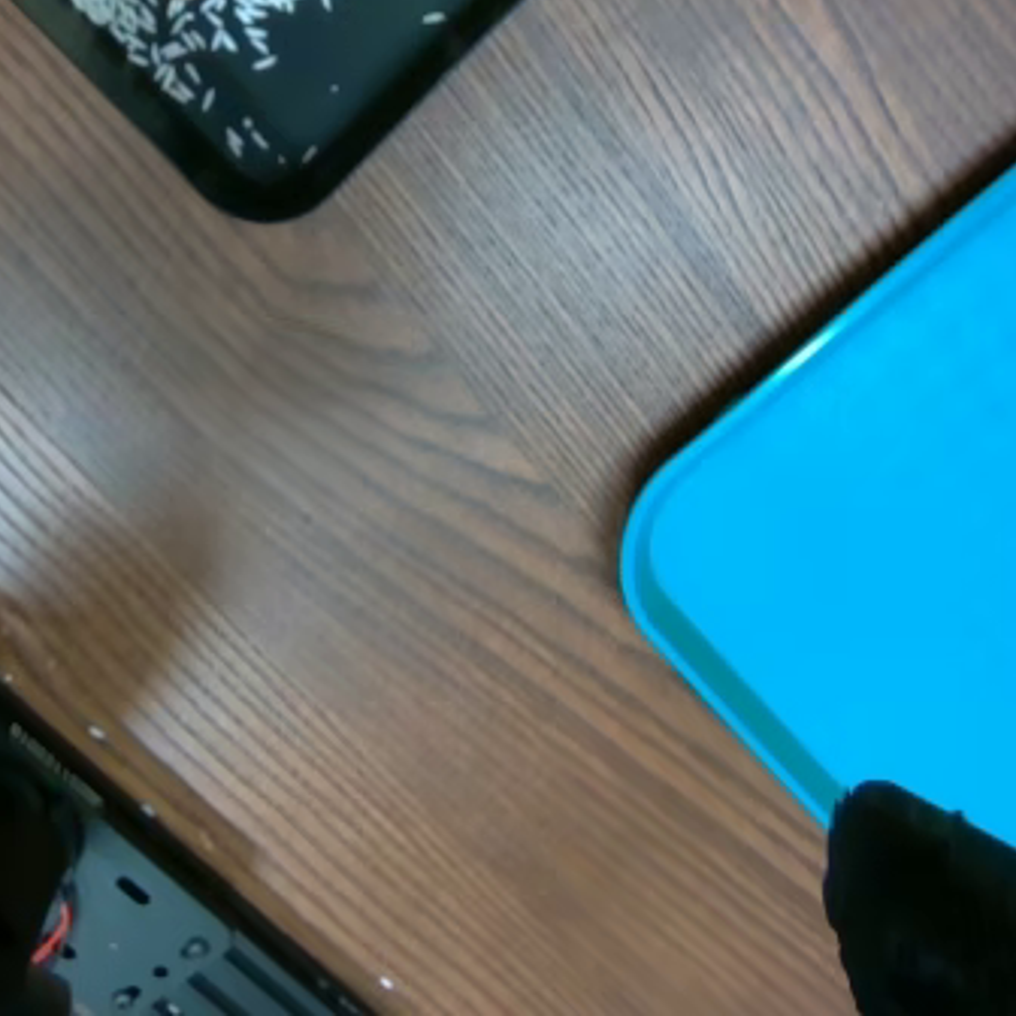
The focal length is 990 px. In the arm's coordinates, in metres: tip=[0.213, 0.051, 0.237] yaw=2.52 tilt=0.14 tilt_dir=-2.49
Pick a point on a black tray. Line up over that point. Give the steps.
Black tray: pixel (358, 49)
Going straight down, the gripper lands at: (334, 342)
Error right in the picture: about 0.007 m
Error up in the picture: about 0.091 m
Picture right, in the arm's axes = (cos(yaw), sin(yaw)) = (cos(2.52), sin(2.52)) = (-0.813, 0.582)
Picture up, in the arm's axes = (-sin(yaw), cos(yaw)) = (-0.582, -0.813)
Move = error right * picture right + error up * picture up = 0.007 * (-0.813, 0.582) + 0.091 * (-0.582, -0.813) = (-0.059, -0.070) m
Goal = tip + move = (0.213, 0.051) + (-0.059, -0.070) = (0.154, -0.019) m
Length of the move = sqrt((-0.059)^2 + (-0.070)^2) = 0.092 m
Lined up before the move (within 0.02 m)? 0.092 >= 0.02, so no
